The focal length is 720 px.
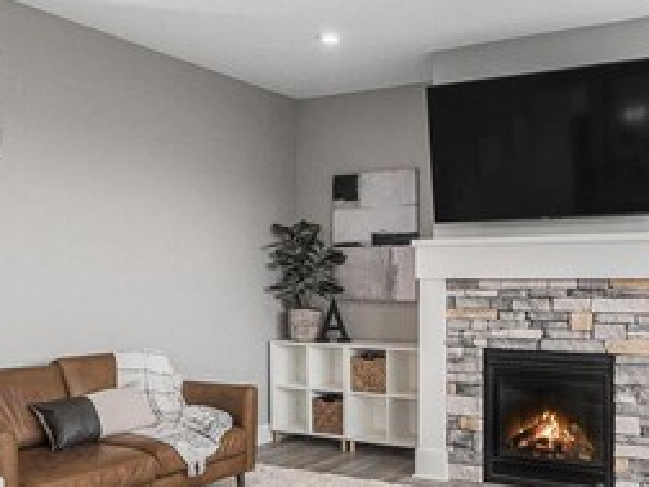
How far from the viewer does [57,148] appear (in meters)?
4.49

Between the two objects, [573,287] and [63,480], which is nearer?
[63,480]

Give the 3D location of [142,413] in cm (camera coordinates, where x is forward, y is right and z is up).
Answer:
(408, -92, -91)

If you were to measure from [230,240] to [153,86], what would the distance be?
3.97 ft

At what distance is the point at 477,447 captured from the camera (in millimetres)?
4421

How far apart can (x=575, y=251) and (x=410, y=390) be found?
170 cm

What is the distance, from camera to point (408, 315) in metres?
5.51

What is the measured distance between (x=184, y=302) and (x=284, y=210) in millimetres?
1300

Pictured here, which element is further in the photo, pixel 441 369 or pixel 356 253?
pixel 356 253

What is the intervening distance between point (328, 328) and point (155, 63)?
7.50 ft

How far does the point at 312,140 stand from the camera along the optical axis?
6.13m

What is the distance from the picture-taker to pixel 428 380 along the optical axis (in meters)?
4.66

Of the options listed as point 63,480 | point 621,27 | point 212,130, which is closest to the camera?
point 63,480

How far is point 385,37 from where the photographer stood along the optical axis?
14.9 ft

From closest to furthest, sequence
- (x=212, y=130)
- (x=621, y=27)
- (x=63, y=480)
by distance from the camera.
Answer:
(x=63, y=480) < (x=621, y=27) < (x=212, y=130)

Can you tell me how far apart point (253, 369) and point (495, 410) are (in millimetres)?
2006

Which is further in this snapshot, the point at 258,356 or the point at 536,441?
the point at 258,356

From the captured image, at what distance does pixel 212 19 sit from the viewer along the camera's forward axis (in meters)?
4.40

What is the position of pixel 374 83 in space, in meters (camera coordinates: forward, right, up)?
(5.63, 0.42, 1.23)

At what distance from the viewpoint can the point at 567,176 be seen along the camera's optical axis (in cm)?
410

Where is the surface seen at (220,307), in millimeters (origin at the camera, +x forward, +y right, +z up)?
(5437, -702, -470)

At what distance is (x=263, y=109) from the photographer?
5.93 meters

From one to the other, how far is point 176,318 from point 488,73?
8.62 ft
